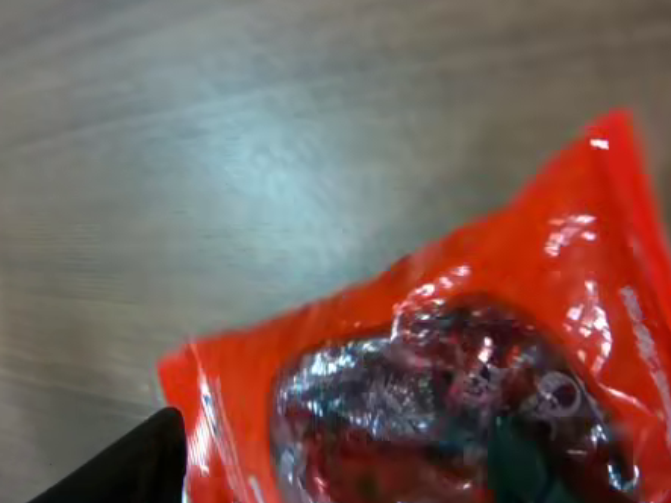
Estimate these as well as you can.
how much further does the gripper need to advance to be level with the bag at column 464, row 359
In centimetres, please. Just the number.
2.0

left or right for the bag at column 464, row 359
right

